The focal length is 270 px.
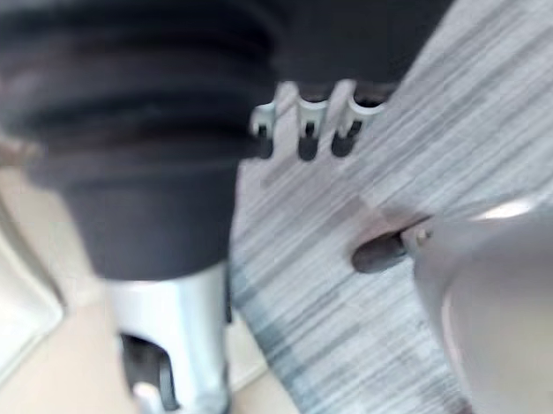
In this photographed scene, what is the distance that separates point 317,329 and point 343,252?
17.4 cm

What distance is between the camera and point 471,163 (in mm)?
540

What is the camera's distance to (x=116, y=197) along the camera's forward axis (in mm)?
43

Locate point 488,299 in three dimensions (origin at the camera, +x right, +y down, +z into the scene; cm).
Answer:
(13.1, 5.8, 16.6)

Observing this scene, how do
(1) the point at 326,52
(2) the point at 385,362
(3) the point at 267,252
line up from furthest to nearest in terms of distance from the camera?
1. (3) the point at 267,252
2. (2) the point at 385,362
3. (1) the point at 326,52

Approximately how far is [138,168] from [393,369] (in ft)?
2.035

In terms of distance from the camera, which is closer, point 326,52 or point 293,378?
point 326,52

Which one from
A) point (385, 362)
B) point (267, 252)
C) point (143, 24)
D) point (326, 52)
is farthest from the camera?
point (267, 252)

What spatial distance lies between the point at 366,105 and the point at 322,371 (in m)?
0.560

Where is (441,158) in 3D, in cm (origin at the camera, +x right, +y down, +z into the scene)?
(33.7, -9.8, 55.9)

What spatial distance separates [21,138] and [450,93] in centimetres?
71.8

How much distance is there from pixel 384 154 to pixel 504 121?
22.5 cm

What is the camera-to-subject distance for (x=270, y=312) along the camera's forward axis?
593 mm

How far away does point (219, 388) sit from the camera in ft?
0.194

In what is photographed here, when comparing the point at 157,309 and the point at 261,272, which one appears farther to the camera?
the point at 261,272

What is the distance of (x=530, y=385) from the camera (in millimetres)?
132

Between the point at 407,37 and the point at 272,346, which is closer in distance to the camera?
the point at 407,37

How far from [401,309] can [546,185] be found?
0.344 meters

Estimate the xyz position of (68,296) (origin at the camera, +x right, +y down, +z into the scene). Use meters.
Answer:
(-0.252, 0.108, 0.307)

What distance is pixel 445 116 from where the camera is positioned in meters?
0.576

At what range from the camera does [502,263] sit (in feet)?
0.574

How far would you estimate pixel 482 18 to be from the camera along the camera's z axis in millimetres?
598

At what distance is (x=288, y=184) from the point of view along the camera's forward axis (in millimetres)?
650
